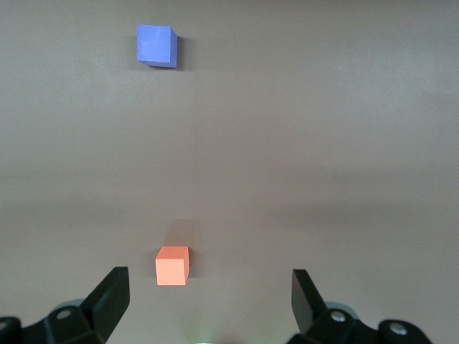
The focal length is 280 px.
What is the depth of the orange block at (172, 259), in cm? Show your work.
Physical size ≈ 8.4 cm
Opposite edges: (172, 246), (172, 285)
Apparent size = 285 − 246 = 39 px
Distance = focal length × physical size / apparent size = 280 × 8.4 / 39 = 60.3 cm
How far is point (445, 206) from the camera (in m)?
0.617
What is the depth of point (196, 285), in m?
0.662
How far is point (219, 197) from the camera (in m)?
0.613
